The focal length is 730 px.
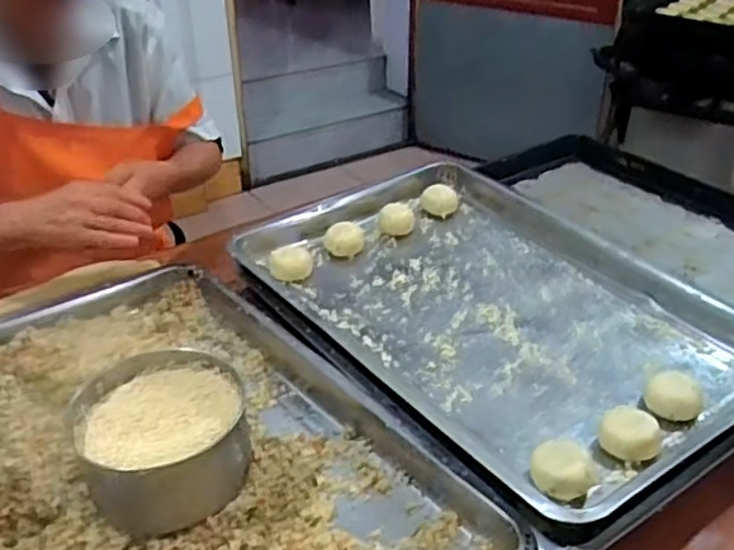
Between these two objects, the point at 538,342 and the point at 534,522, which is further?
the point at 538,342

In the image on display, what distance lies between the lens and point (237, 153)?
2.686m

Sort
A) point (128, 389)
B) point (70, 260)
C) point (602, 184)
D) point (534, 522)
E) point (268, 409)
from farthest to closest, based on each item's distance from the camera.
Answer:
point (602, 184) → point (70, 260) → point (268, 409) → point (128, 389) → point (534, 522)

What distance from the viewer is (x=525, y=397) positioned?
751 mm

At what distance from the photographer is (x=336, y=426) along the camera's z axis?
0.744 m

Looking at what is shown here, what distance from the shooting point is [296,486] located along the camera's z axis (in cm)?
65.7

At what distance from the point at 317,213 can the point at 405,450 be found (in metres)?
0.430

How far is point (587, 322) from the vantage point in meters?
0.869

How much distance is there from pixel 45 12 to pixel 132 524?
0.658 metres

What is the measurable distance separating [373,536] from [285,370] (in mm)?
244

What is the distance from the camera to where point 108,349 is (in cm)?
80.6

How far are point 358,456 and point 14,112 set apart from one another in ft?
2.094

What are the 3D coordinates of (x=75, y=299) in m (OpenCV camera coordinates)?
(-0.349, 0.030, 0.899)

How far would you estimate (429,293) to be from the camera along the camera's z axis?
913 mm

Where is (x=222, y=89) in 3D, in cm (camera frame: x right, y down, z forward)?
(-49.4, -63.6, 253.7)

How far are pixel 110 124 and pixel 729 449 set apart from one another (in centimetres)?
86.4

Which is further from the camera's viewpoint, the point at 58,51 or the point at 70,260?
the point at 70,260

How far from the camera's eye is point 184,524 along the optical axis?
60.5cm

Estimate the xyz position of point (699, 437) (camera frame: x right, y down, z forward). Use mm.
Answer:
(288, 141, 620)

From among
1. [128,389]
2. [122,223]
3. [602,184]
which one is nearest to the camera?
[128,389]

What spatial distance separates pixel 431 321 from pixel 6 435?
450 mm

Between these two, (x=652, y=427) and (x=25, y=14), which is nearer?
(x=652, y=427)

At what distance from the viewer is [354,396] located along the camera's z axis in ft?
2.404
